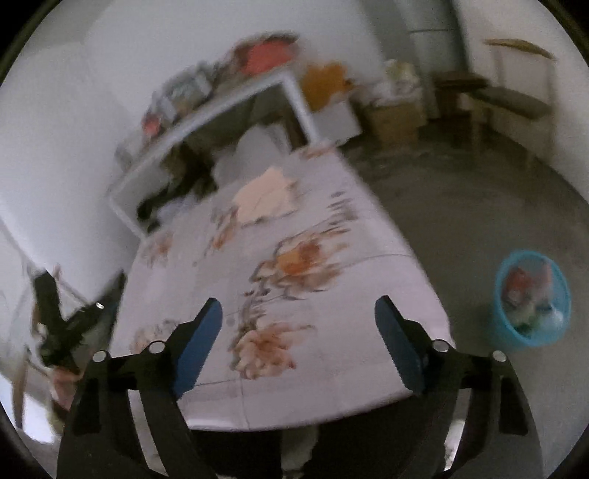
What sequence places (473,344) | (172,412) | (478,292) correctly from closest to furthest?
(172,412), (473,344), (478,292)

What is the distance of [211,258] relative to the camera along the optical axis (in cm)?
40.0

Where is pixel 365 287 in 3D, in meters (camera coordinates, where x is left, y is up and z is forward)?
(-0.073, -0.050, 0.241)

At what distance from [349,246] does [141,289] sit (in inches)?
19.55

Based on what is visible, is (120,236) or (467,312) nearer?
(467,312)

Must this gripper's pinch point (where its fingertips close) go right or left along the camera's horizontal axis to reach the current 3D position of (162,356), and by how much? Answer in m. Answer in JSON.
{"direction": "left", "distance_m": 0.048}

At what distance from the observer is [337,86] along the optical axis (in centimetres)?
138.6

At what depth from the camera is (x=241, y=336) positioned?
9.96 inches

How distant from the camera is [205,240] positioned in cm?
45.9

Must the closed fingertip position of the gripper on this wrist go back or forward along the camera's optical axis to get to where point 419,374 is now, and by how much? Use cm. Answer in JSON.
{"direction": "back", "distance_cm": 7.1}

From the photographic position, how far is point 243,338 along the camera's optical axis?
0.25 meters

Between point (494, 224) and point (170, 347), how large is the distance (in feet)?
3.34

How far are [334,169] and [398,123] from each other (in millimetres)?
1093

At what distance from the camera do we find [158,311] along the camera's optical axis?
359 millimetres

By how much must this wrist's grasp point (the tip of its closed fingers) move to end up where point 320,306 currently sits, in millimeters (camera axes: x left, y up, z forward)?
(-21, -35, 116)

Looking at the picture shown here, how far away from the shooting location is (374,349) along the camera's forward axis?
19.1cm

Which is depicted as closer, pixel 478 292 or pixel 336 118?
pixel 478 292

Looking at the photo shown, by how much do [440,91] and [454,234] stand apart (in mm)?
934

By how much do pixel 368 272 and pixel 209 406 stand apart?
0.25 meters

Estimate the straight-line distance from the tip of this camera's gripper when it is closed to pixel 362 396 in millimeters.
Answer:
119

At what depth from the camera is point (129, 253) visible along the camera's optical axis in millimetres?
1451

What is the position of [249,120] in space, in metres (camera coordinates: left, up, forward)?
(0.400, 0.956, 1.580)

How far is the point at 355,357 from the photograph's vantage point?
191 mm

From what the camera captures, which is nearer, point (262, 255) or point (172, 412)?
point (172, 412)

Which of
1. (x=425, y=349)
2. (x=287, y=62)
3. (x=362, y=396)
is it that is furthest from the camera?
(x=287, y=62)

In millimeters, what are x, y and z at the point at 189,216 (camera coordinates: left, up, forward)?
(322, 74, 604)

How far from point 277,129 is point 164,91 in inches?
30.33
